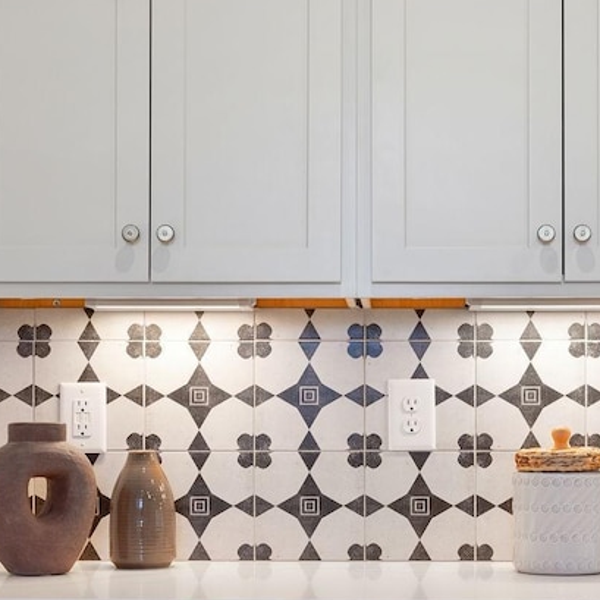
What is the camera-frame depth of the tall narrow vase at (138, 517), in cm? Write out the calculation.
Edge pixels: (143, 449), (142, 570)
Actual size across the line of sight ≈ 22.0 cm
Apparent size = √((143 − 142)² + (570 − 449)²) = 121 px
Focal length ≈ 1250 px
Distance = focal length × actual size ÷ apparent size = 1250 × 22.0 ÷ 121 = 227.3 cm
